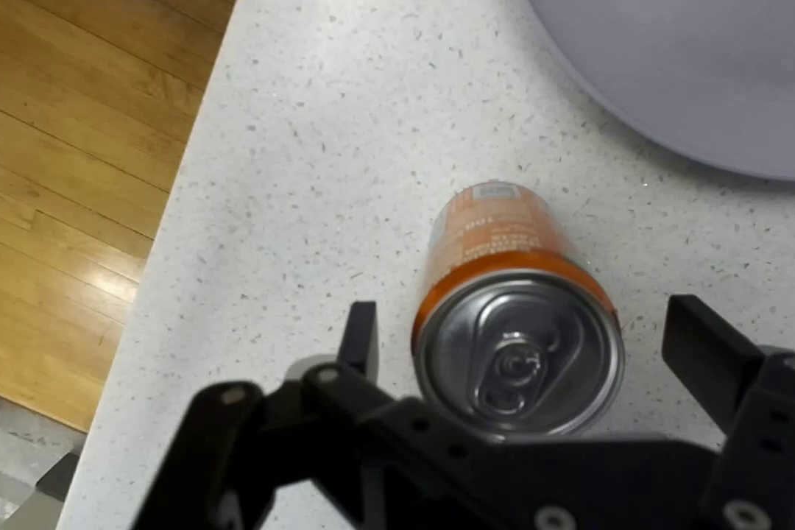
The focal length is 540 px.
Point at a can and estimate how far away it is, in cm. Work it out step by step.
Pixel: (519, 350)
Edge pixels: (422, 295), (620, 333)
Size in pixels = sqrt((620 - 422)^2 + (333 - 295)^2) = 202 px
Physical size: about 4.9 cm
Distance from the camera = focal length * physical size / size in pixels = 540 * 4.9 / 202 = 13.1 cm
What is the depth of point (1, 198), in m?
1.15
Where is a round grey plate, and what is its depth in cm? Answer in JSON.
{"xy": [744, 79], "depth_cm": 19.7}
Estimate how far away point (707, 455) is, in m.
0.09
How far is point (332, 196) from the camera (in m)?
0.22
